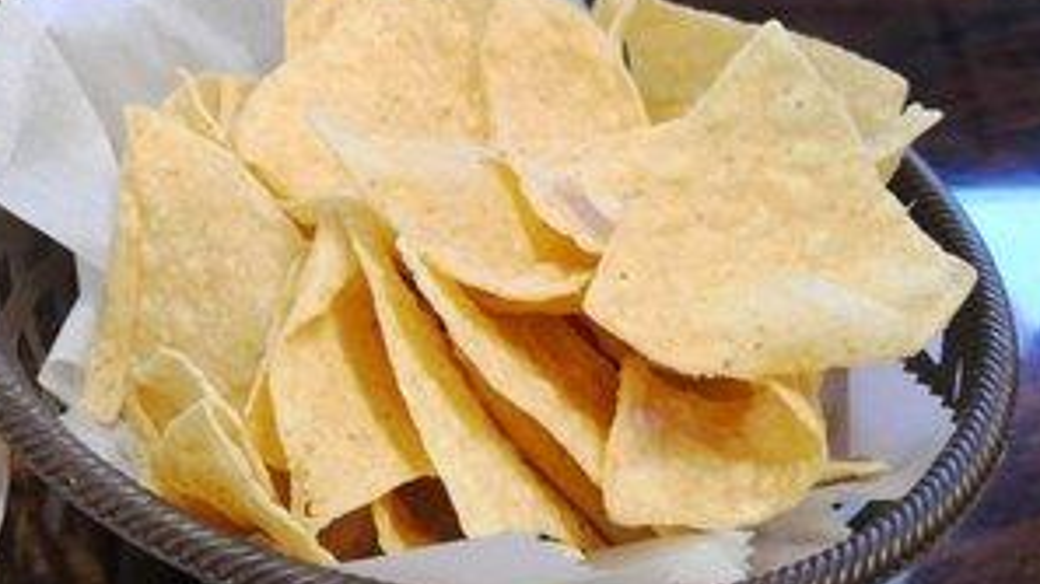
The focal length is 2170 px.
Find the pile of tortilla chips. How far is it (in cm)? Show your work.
Position in the image: (505, 264)
Endpoints: (106, 305), (961, 264)
Span in pixels = sqrt((961 - 106)^2 + (305 - 264)^2) = 856 px
Real span: about 18.0 cm
Distance from the camera = focal length * real span / span in pixels = 2170 * 18.0 / 856 = 45.6 cm
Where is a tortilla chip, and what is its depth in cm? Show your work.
Position in the image: (765, 236)
Endpoints: (590, 166), (954, 312)
Span in pixels = sqrt((954 - 590)^2 + (312 - 166)^2) = 392 px
Real span: about 8.3 cm
Distance from the camera = focal length * real span / span in pixels = 2170 * 8.3 / 392 = 45.9 cm
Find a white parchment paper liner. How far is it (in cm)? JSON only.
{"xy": [225, 22], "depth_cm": 54.2}
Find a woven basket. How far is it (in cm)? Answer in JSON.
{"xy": [880, 543], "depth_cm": 41.0}
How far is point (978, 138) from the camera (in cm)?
63.4
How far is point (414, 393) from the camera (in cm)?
43.4
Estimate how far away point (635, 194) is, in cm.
46.1
